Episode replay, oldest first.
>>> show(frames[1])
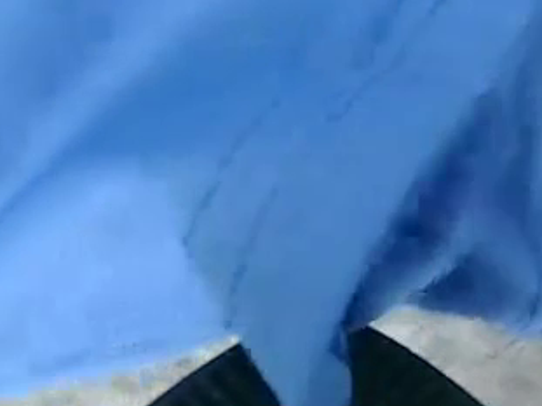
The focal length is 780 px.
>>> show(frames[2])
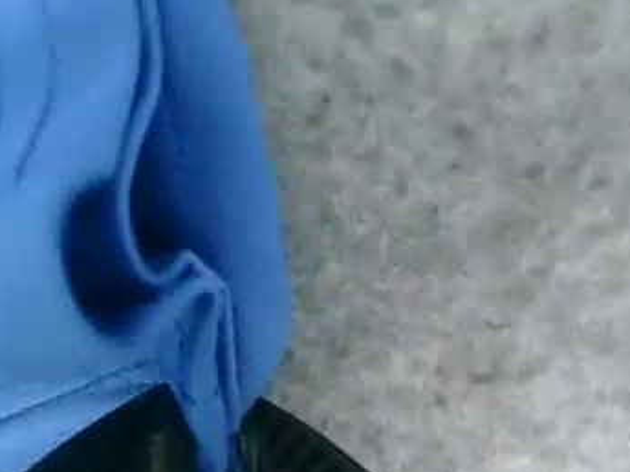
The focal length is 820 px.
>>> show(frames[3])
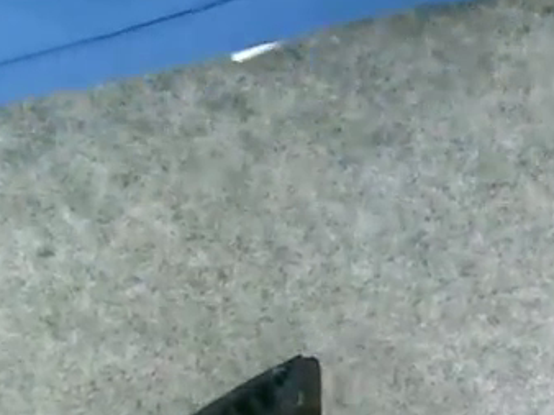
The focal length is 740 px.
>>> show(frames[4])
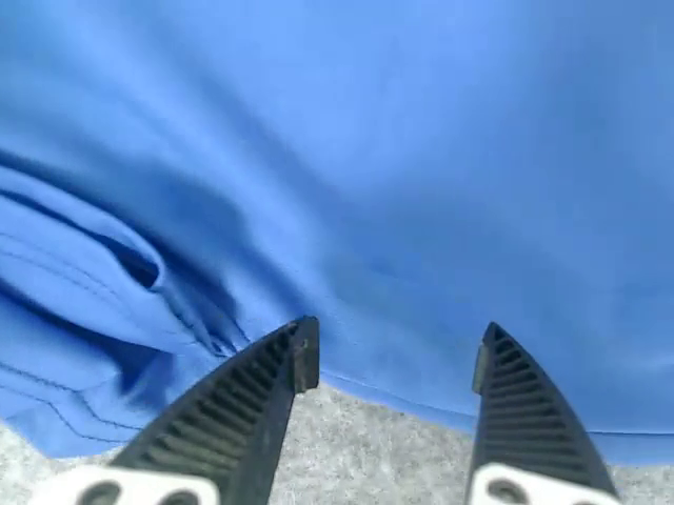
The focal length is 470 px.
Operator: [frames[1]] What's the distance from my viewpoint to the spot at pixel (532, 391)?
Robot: 0.149 meters
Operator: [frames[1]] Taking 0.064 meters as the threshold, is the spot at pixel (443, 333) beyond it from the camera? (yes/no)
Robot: Yes
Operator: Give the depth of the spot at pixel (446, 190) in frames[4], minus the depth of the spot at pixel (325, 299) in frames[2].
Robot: 0.022 meters
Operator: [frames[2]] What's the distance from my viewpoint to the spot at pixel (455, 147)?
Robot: 0.110 meters
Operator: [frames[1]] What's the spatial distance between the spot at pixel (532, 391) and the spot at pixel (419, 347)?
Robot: 0.025 meters
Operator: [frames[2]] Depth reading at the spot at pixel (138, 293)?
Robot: 0.114 meters
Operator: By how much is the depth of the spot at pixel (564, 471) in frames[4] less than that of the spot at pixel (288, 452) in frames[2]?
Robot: 0.034 meters
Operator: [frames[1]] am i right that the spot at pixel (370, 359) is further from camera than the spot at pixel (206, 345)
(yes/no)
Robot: No
